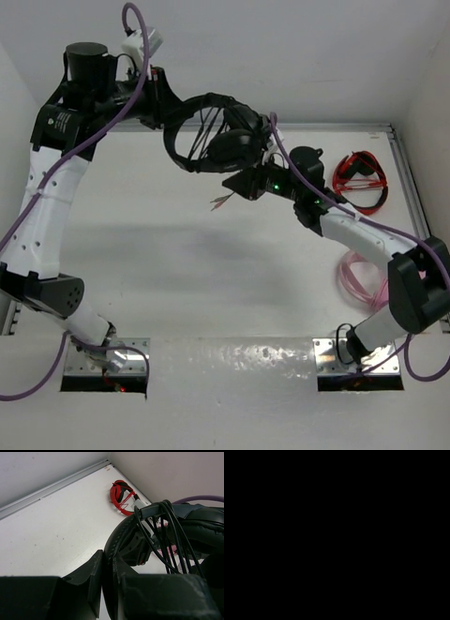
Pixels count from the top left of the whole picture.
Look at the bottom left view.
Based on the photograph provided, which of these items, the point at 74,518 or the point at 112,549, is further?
the point at 74,518

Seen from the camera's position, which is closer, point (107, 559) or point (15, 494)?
point (107, 559)

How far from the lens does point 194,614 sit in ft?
0.091

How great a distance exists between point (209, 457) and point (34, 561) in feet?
2.761

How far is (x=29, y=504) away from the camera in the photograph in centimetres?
59.4

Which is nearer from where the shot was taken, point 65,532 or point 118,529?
point 118,529

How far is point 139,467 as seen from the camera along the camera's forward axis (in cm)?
81.2

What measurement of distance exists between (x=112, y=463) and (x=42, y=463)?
488mm

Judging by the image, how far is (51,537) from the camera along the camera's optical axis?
1.849ft

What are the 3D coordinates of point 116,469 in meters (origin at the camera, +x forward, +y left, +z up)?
(0.858, -0.025, 0.419)

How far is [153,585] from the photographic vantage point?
32 millimetres

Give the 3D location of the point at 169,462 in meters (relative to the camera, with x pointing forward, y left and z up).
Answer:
(0.698, -0.292, 0.380)

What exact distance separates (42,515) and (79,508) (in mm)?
164

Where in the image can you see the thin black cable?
(177, 536)

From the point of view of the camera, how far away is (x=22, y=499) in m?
0.592

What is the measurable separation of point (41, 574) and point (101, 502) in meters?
0.435

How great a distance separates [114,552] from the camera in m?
0.121

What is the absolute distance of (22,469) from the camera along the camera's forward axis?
1.691ft
